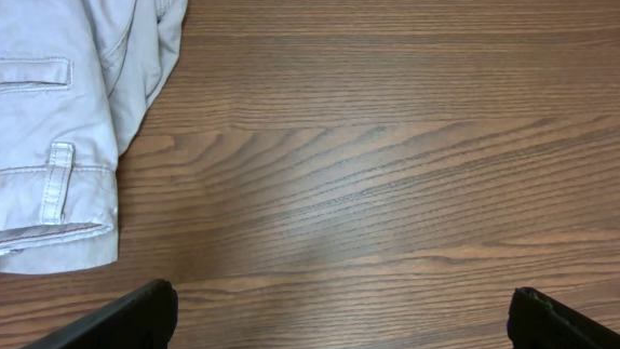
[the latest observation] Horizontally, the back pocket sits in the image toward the left.
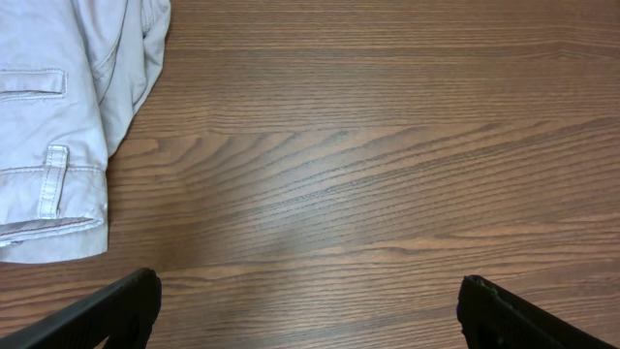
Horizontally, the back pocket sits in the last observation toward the left.
